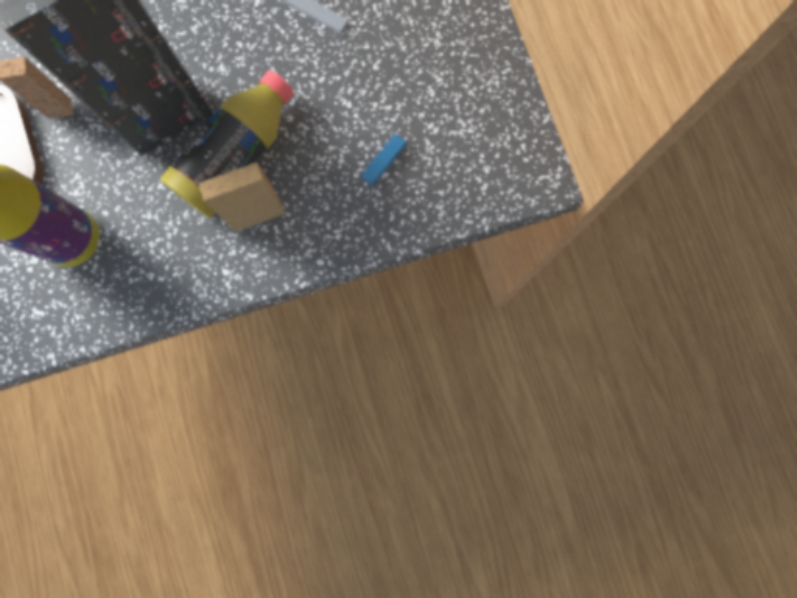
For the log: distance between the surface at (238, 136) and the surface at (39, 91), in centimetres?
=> 18.4
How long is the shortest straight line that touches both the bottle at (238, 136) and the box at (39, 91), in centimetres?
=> 12.6
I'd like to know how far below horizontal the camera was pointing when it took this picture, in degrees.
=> 81
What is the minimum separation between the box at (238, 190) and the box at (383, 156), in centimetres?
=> 7.9
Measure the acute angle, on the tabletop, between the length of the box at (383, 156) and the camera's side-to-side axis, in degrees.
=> 52
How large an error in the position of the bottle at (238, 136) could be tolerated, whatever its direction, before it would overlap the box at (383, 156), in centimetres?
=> 8.5
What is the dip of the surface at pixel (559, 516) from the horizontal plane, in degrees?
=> 0
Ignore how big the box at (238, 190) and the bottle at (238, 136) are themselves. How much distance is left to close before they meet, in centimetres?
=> 0.5
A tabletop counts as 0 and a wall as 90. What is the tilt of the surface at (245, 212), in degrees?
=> 90
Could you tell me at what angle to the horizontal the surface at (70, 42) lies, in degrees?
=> 90
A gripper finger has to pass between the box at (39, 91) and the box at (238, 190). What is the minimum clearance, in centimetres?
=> 18.6
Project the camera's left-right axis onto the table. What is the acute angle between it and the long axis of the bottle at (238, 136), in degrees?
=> 53
